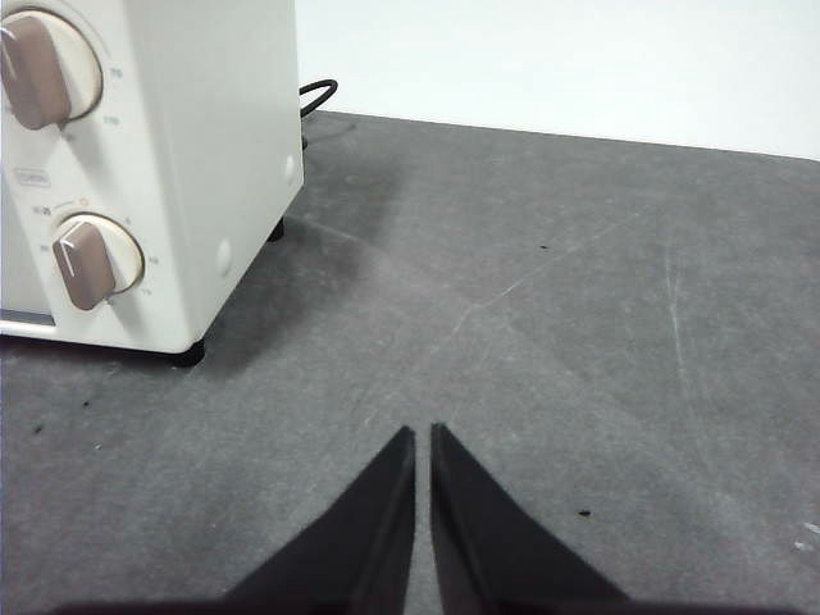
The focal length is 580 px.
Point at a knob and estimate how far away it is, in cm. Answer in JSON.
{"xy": [98, 256], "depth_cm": 23.2}
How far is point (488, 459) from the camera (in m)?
0.27
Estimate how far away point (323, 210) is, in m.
0.47
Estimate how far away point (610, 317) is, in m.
0.37
